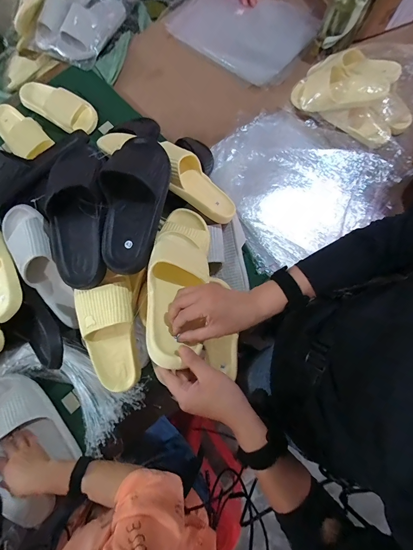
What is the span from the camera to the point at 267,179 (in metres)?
0.71

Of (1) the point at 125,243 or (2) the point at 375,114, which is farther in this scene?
(2) the point at 375,114

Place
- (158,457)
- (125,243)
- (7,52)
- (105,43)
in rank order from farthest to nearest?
1. (7,52)
2. (105,43)
3. (158,457)
4. (125,243)

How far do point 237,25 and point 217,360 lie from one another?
1063mm

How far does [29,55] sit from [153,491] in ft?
3.89

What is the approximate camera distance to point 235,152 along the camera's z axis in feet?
2.43

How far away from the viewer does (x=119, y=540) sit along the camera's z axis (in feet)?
1.25

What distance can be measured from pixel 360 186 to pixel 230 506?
2.917 ft

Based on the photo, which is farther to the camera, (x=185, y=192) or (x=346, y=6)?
(x=346, y=6)

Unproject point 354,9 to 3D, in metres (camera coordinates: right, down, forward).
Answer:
(0.362, -0.651, 0.681)

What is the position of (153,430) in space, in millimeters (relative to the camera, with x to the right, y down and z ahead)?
(-130, 380, 680)

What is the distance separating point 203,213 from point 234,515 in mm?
761

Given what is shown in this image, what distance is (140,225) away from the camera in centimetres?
48.6

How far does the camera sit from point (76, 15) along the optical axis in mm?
763

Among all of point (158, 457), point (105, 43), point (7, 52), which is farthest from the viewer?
point (7, 52)

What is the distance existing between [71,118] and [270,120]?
540mm

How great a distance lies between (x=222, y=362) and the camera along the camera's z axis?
63.4 cm

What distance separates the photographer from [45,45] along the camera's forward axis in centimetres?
82.1

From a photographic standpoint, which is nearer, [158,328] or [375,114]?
[158,328]

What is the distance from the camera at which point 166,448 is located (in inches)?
26.33

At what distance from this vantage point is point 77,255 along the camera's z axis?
493mm

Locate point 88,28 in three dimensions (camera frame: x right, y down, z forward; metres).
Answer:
(-0.329, -0.690, 0.777)

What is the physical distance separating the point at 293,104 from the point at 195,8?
55.7 cm
